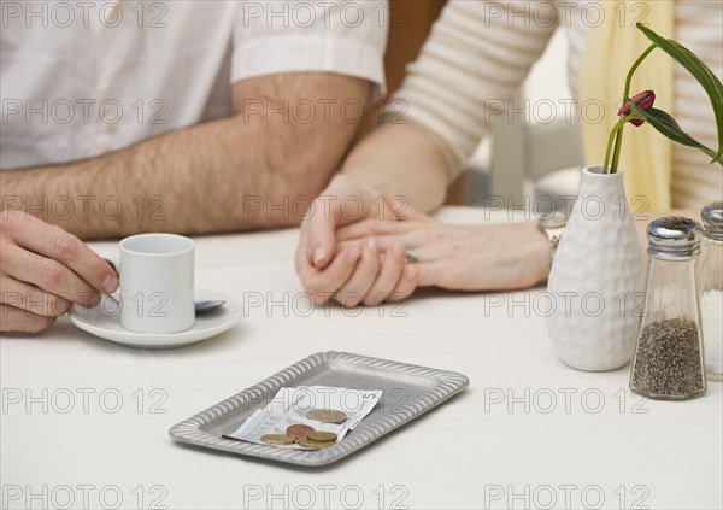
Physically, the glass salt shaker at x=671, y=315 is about 11 cm in length.
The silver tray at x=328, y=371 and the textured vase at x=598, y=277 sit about 18 cm from each other.
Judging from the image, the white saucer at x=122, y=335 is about 11 cm long.
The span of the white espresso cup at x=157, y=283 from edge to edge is 5 cm.
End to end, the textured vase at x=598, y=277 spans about 13 cm.
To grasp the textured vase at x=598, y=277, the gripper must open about 6 cm.
